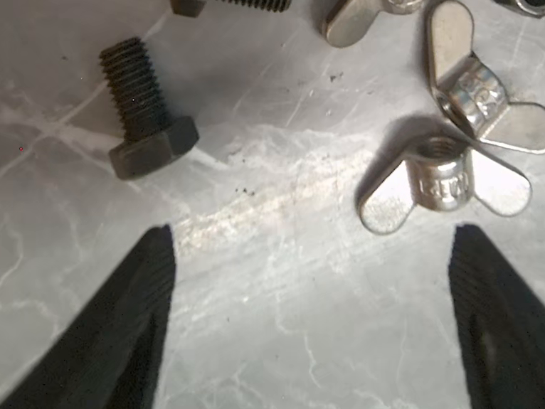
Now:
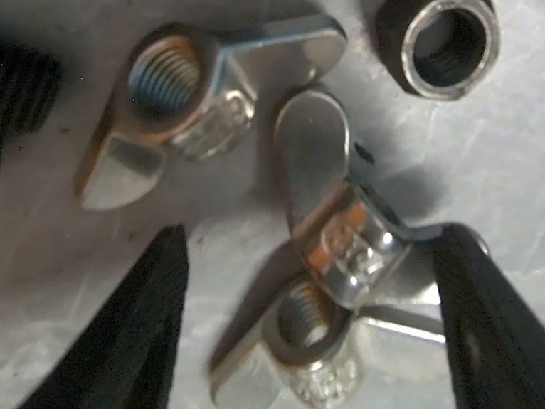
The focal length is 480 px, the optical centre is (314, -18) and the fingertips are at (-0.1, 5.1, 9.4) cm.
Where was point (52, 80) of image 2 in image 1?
out of view
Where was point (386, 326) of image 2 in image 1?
[488, 162]
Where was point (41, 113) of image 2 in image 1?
out of view
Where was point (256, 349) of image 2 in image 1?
[398, 167]
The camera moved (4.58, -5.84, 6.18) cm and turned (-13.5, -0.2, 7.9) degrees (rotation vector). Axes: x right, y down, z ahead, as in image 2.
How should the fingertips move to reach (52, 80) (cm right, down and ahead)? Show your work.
Same point in image 1: out of view, so can't triangulate
Depth by eye ~ 7.9 cm
Right of the camera = (x - centre x) * depth / focal length = (52 - 314) * 7.9 / 480 = -4.3 cm
Down from the camera = (y - centre y) * depth / focal length = (80 - (-18)) * 7.9 / 480 = 1.6 cm
Offset = (right, down, depth) - fingertips = (-4.3, 1.6, 7.9) - (-0.1, 5.1, 9.4) = (-4.2, -3.5, -1.5) cm
Is that point where the fingertips would close? no
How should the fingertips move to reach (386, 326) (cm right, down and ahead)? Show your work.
Same point in image 1: (488, 162)
Lens distortion: small
With the camera's turn undone = (488, 162) rotated by (13.5, 0.2, -7.9) degrees = (495, 18)
Parallax in y = 18 - 326 = -308 px
Pixels from centre = 18 - (-18) = 36 px
Depth = (focal length * move down - pixels from centre * move ahead) / parallax = (480 * (-5.84) - 36 * 6.18) / (-308) = (-2803.2 - 222.48) / (-308) = -3025.68 / (-308) = 9.8 cm
Right of the camera ~ 1.5 cm
Down from the camera ~ 6.6 cm
Offset = (right, down, depth) - fingertips = (1.5, 6.6, 9.8) - (-0.1, 5.1, 9.4) = (1.6, 1.5, 0.4) cm
Is that point where the fingertips would close? maybe
